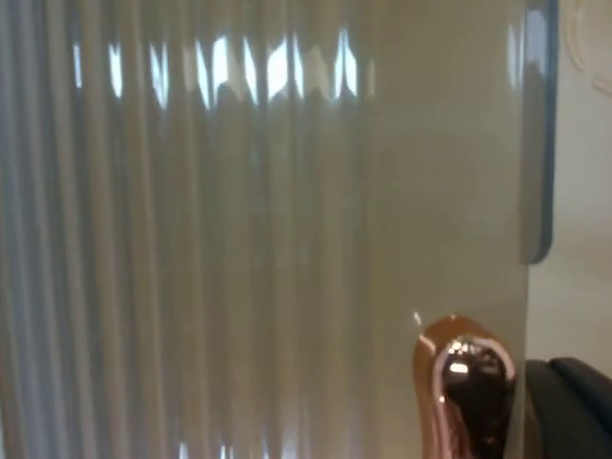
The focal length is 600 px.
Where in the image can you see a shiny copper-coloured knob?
[464,379]

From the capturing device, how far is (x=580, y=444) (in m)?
0.084

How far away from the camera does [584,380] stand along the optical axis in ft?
0.352

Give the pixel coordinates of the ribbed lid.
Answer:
(241, 239)

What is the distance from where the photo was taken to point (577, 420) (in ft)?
0.300

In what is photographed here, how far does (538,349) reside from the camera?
0.318 meters

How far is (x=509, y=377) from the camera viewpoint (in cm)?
11.4

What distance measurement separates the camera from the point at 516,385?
11.1 cm

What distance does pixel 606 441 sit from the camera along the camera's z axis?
87 mm

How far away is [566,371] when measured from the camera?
0.112 m
